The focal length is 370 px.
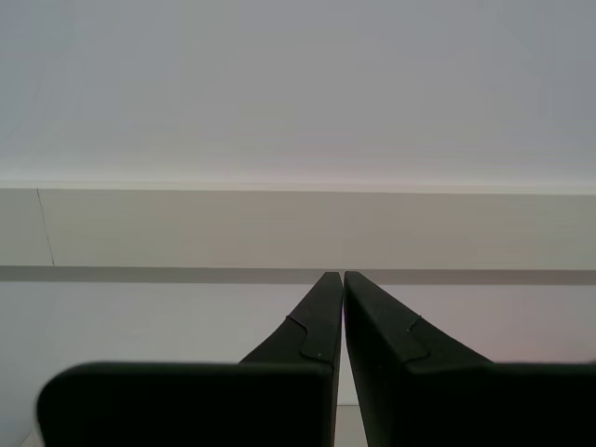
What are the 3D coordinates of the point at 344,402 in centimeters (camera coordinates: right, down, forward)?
(7.9, 31.0, 62.7)

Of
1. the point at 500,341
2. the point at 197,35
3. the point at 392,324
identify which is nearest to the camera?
the point at 392,324

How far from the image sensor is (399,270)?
527 millimetres

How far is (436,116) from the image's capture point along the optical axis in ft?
1.478

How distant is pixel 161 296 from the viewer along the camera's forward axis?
542mm

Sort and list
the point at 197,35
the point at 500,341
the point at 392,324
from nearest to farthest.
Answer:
1. the point at 392,324
2. the point at 197,35
3. the point at 500,341

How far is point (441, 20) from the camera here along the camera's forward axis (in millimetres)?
405

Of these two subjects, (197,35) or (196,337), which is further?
(196,337)

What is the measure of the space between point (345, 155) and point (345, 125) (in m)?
0.038

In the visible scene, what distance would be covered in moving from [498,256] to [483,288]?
0.064 m

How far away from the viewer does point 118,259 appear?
1.651 feet

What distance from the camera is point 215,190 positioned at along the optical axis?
0.467 meters

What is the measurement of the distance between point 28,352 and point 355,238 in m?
0.544

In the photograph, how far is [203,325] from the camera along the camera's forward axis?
0.560 m

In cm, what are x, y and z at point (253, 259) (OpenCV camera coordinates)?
(-6.1, 5.0, 50.1)

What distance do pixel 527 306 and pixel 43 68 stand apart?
2.363 ft

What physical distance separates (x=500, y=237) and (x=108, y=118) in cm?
52.7

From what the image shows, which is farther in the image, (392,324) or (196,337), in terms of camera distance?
(196,337)

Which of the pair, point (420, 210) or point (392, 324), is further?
point (420, 210)

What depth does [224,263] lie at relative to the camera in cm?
50.3

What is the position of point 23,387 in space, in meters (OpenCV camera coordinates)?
(-0.451, 0.271, 0.596)

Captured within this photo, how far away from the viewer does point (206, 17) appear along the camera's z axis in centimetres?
40.3

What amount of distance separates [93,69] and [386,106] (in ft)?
1.145
